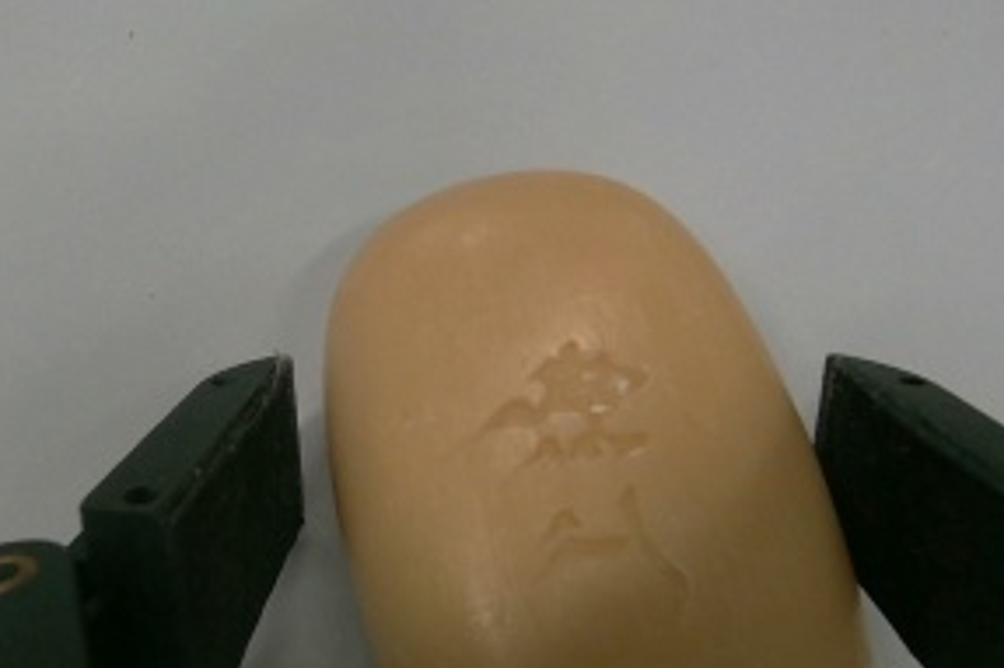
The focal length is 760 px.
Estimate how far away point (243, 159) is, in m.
0.127
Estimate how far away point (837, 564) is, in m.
0.075
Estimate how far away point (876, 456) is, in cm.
7.9
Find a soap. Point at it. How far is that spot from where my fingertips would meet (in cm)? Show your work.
Where the fingertips would meet: at (540, 411), depth ≈ 11.4 cm
Soap: at (606, 585), depth ≈ 7.9 cm
Ahead = object depth - fingertip depth = 7.9 - 11.4 = -3.5 cm
Right of the fingertips ≈ 0.4 cm
Down from the fingertips ≈ 1.6 cm
Distance = √(ahead² + right² + down²) = √((-3.5)² + 0.4² + 1.6²) = 3.9 cm
